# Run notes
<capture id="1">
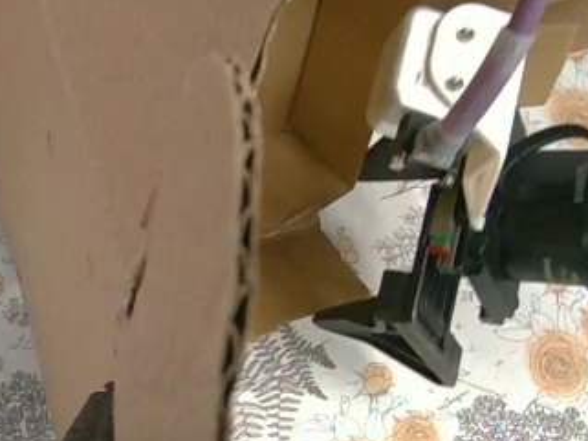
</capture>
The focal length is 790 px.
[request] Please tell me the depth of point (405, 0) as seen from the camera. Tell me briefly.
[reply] Roughly 352mm from the viewpoint.
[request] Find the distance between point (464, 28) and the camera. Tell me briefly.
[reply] 295mm.
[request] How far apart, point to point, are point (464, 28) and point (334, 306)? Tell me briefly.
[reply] The distance is about 159mm.
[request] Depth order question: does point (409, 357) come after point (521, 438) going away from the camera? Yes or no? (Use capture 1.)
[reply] No.
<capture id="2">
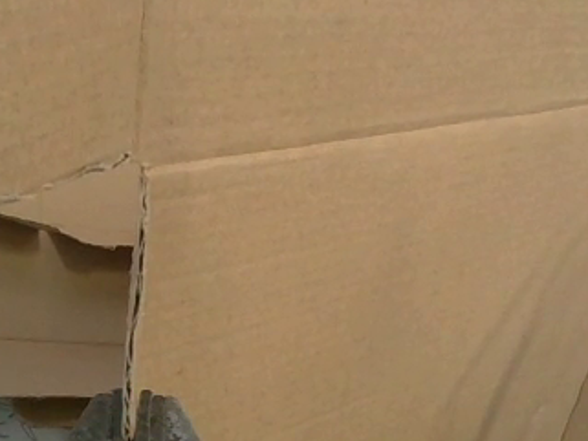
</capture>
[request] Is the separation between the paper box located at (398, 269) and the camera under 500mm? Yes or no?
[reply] Yes.
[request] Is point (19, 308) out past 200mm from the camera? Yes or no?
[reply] Yes.
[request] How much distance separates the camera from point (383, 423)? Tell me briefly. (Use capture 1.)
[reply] Point (383, 423) sits about 445mm away.
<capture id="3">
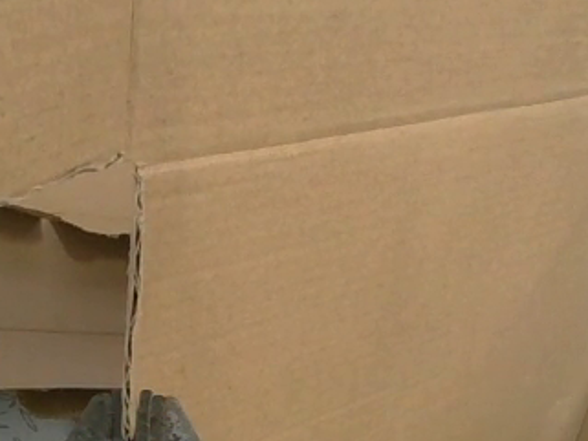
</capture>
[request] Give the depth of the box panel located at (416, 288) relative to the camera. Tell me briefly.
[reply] About 230mm from the camera.
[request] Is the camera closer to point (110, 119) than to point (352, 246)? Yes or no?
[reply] Yes.
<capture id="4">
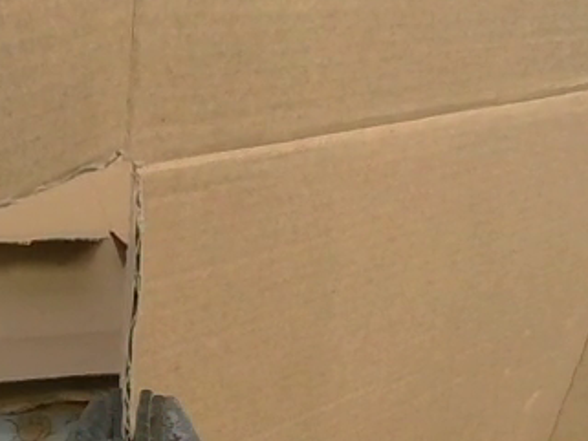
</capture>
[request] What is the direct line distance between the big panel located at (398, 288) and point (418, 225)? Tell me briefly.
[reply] Roughly 18mm in a straight line.
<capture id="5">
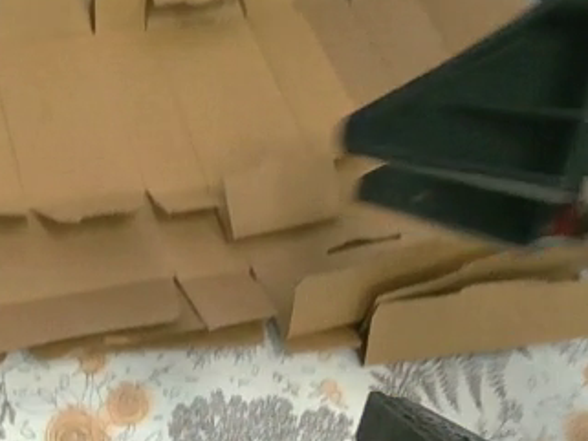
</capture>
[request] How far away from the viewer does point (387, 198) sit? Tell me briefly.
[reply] It's 381mm away.
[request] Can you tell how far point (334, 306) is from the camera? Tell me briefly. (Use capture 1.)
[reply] Approximately 405mm.
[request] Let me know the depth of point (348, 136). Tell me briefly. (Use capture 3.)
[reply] 185mm or so.
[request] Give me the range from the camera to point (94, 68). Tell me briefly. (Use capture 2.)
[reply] Close to 134mm.
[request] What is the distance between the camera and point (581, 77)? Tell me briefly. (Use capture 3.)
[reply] About 248mm.
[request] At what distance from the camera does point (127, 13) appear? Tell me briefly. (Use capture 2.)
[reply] Its depth is about 136mm.
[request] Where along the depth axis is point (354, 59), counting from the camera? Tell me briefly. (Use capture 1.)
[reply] I'd say 386mm.
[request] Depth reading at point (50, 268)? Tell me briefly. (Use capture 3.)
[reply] Around 393mm.
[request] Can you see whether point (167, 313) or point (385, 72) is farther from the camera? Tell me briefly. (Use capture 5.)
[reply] That would be point (385, 72).
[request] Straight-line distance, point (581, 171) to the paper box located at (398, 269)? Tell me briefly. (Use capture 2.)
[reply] It's about 80mm.
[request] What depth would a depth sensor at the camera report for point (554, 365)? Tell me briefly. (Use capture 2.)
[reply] It's roughly 317mm from the lens.
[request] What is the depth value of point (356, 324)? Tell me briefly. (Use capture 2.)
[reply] Maybe 219mm.
